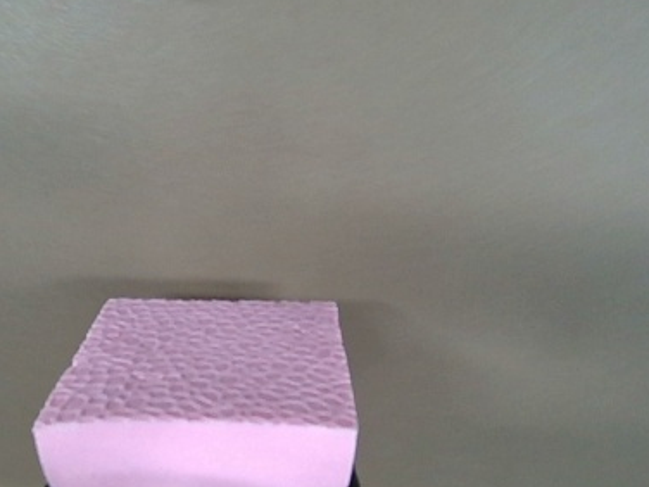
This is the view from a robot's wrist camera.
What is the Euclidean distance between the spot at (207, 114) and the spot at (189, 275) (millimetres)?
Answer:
49 mm or so.
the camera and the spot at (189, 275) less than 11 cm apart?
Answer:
no
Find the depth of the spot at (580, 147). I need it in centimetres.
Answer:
Close to 20.3 cm.
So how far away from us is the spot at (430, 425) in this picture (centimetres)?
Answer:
Looks like 21.6 cm.
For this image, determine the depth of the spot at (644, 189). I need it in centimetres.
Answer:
It's about 20.6 cm away.
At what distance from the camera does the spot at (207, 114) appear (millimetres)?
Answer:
Around 195 mm.
